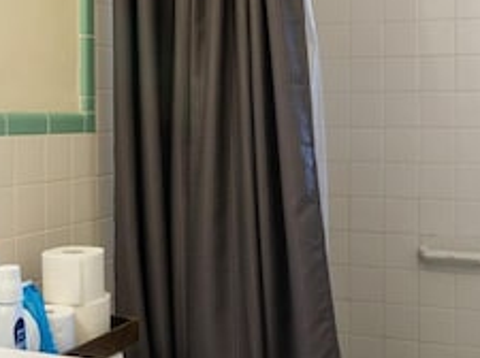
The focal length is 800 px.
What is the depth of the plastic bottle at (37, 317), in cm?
151.3
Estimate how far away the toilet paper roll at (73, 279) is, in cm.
166.8
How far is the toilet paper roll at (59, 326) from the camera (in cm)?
160.3
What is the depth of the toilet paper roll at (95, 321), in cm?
166.0
